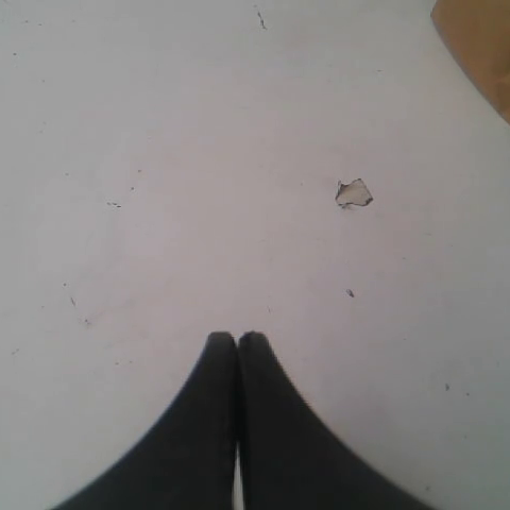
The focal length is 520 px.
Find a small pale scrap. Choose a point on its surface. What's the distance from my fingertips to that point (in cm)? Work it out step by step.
Where the fingertips would meet: at (238, 370), depth ≈ 12.0 cm
Small pale scrap: at (354, 193), depth ≈ 30.4 cm
Ahead = object depth - fingertip depth = 30.4 - 12.0 = 18.4 cm
Right of the fingertips ≈ 7.0 cm
Down from the fingertips ≈ -5.4 cm
Total distance = √(ahead² + right² + down²) = √(18.4² + 7.0² + (-5.4)²) = 20.4 cm
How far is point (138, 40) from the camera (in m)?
0.439
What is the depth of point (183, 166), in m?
0.331
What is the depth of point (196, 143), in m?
0.345
